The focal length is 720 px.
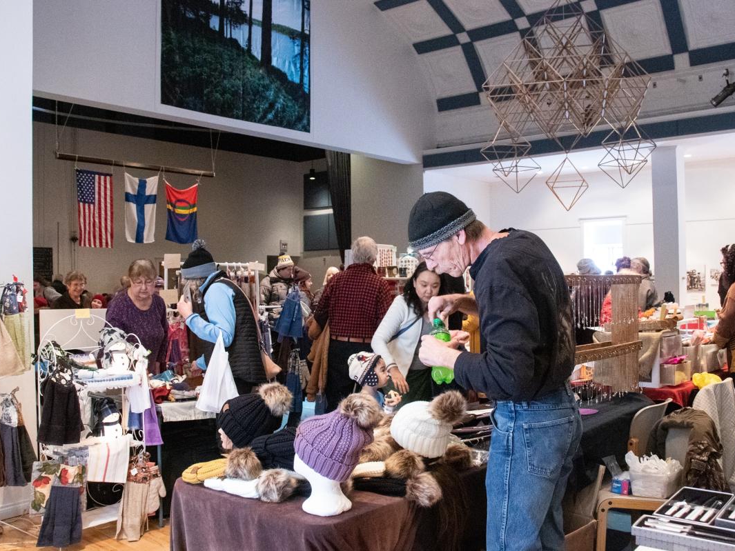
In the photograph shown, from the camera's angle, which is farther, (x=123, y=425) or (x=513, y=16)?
(x=513, y=16)

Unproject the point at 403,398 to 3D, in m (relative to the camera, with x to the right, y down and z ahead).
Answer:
(0.19, 0.64, 3.71)

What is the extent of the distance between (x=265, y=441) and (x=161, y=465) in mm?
2354

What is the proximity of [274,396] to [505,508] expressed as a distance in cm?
96

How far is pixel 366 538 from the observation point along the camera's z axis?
215cm

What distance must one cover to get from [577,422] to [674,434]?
5.07ft

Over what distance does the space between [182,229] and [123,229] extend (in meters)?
2.51

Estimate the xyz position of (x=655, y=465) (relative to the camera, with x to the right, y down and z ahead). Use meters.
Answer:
(1.23, 0.81, 3.04)

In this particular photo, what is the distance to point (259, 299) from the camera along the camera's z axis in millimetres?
7755

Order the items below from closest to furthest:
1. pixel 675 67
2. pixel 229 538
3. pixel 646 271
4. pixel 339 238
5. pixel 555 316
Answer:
1. pixel 555 316
2. pixel 229 538
3. pixel 646 271
4. pixel 675 67
5. pixel 339 238

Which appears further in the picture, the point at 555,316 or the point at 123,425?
the point at 123,425

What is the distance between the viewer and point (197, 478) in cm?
242

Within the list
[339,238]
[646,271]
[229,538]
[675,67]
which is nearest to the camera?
[229,538]

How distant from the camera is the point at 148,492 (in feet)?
13.9

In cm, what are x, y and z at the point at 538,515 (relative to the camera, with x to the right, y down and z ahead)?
(46, 65, 194)

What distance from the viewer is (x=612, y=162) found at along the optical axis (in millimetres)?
10912

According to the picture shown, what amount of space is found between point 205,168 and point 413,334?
11563 mm

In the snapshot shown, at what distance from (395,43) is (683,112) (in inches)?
171

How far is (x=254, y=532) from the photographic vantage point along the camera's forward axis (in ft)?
7.10

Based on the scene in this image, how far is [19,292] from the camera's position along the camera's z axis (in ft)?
13.4

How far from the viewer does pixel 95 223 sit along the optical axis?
979 centimetres

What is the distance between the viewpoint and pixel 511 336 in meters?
1.83

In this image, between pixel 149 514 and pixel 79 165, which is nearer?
pixel 149 514
